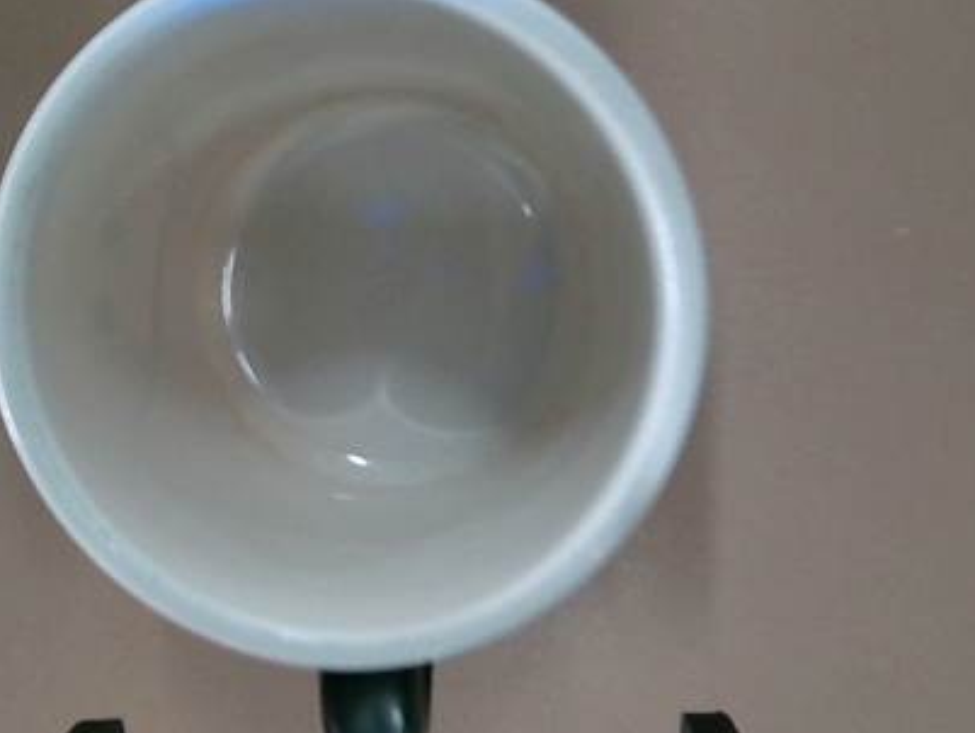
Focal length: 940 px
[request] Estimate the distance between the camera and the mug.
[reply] approximately 20.8cm
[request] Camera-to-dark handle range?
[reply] approximately 15.4cm
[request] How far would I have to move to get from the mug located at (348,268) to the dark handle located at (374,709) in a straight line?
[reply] approximately 9.7cm
